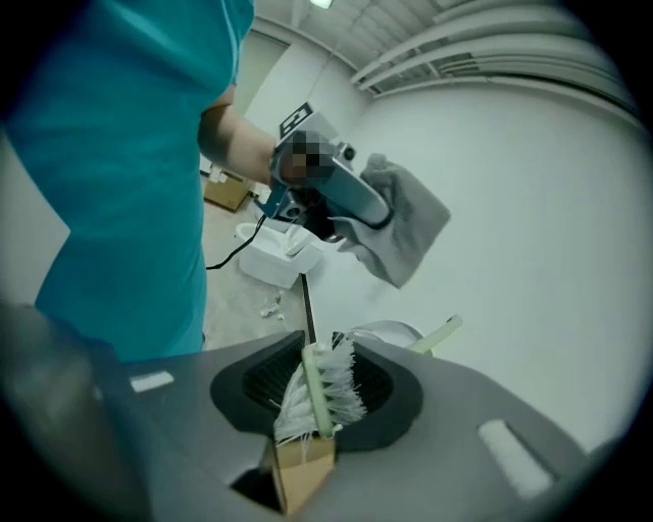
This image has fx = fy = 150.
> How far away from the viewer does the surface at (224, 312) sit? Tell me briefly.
Estimated at 3.3 feet.
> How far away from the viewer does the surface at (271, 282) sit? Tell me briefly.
Estimated at 4.7 feet.
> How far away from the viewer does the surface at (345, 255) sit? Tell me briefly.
Estimated at 4.2 feet.
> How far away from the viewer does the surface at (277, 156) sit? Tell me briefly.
Estimated at 0.5 feet.
